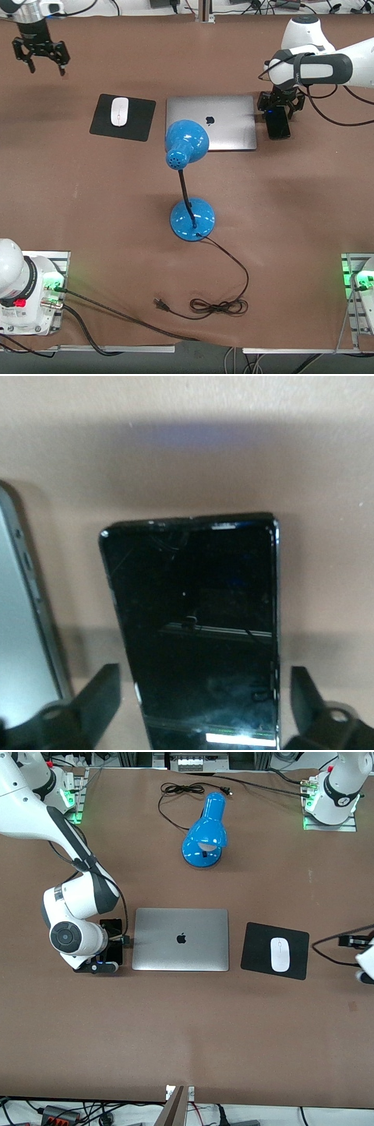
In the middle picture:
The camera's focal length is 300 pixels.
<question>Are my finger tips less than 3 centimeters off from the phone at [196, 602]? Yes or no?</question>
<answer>No.</answer>
